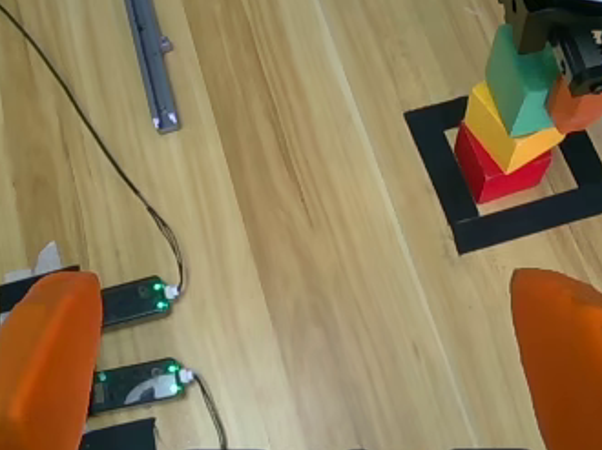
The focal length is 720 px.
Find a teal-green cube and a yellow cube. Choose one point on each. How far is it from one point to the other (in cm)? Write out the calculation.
Teal-green cube: pixel (520, 81), depth ≈ 32.5 cm
Yellow cube: pixel (508, 150), depth ≈ 37.7 cm
Offset in the image plane ≈ 2.6 cm
Depth offset = 37.7 − 32.5 = 5.2 cm
Distance = √(offset in the image plane² + depth offset²) = √(2.6² + 5.2²) = 5.8 cm
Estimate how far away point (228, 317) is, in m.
0.433
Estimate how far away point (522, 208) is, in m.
0.433
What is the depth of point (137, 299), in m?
0.430
